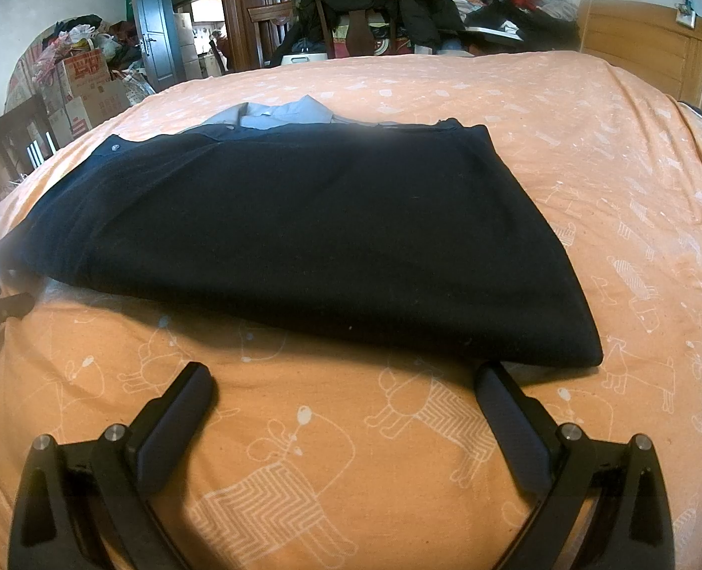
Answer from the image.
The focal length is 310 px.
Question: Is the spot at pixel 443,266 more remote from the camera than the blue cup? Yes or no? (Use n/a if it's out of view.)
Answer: n/a

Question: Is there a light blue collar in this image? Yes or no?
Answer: Yes

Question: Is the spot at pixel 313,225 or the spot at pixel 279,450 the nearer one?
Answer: The spot at pixel 279,450

